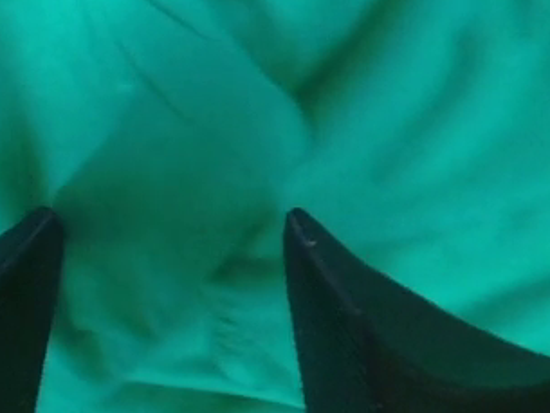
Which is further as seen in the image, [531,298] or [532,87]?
[531,298]

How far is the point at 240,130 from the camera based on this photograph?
143 mm

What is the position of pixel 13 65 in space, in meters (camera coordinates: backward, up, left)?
(-0.129, 0.027, 0.050)

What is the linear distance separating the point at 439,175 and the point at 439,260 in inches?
1.18

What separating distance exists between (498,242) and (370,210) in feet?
0.13

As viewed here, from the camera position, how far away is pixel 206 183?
0.15 m

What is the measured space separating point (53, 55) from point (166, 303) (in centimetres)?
6.4

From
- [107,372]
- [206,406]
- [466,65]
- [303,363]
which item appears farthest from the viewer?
[206,406]

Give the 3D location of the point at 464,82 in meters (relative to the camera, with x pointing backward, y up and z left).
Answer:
(-0.156, 0.027, -0.041)

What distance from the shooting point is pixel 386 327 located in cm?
8.9

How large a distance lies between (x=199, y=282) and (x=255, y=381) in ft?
0.16

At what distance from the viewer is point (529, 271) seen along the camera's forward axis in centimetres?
19.1

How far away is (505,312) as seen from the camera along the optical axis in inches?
7.66

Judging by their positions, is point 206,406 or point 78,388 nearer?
point 78,388

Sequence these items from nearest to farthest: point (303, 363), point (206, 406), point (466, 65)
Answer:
1. point (303, 363)
2. point (466, 65)
3. point (206, 406)

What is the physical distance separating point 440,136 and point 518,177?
2.1 cm

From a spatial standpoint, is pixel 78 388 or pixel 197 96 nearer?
pixel 197 96

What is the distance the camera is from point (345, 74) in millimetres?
144

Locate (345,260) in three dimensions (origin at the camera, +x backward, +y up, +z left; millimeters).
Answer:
(-115, -8, -11)

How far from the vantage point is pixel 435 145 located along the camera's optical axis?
0.16 metres

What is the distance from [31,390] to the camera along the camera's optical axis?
12.7 cm

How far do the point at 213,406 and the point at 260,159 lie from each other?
9.4 centimetres

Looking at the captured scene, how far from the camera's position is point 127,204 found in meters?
0.15
